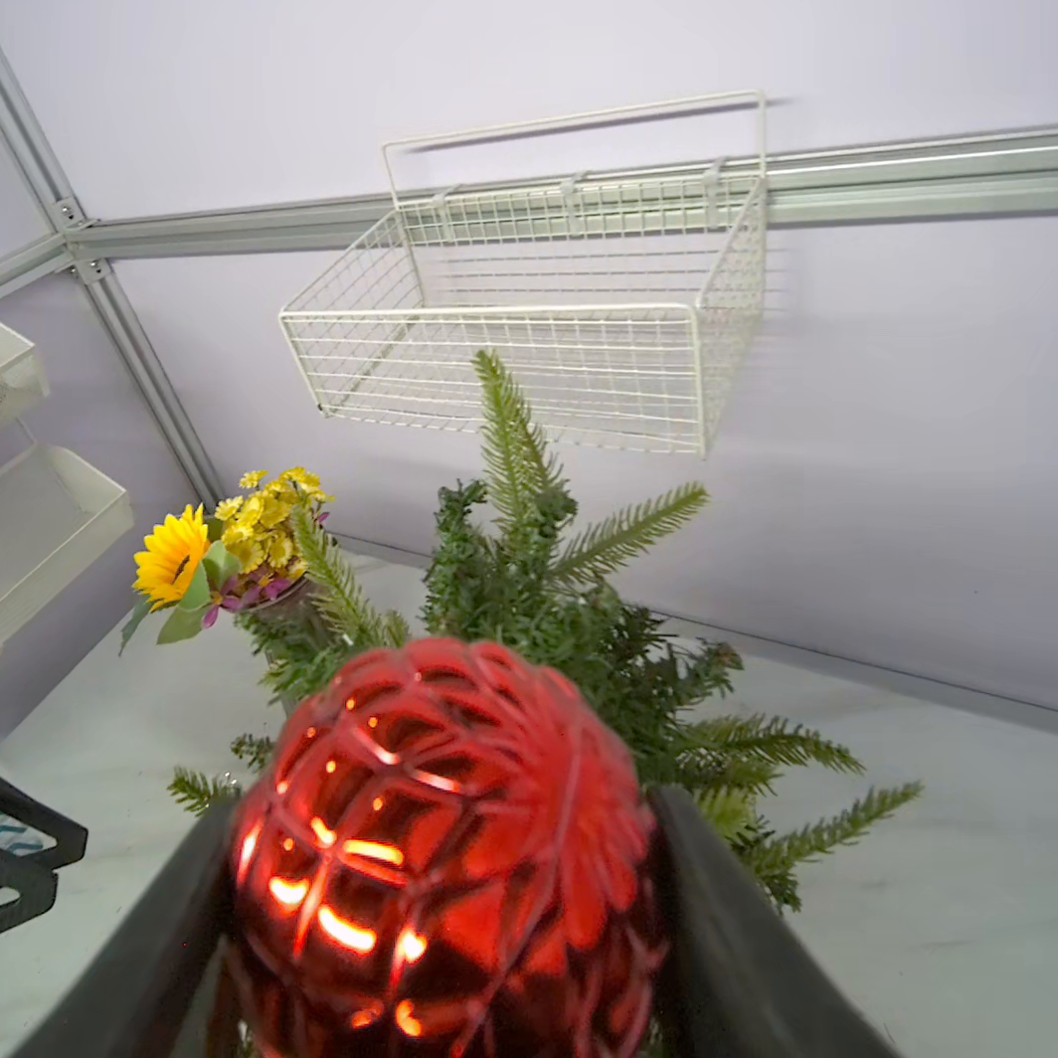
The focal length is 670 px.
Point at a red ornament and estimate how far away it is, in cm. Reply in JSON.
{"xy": [443, 824], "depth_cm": 7.0}
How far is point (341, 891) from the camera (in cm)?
6.8
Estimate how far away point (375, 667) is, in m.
0.084
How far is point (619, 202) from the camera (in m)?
0.427
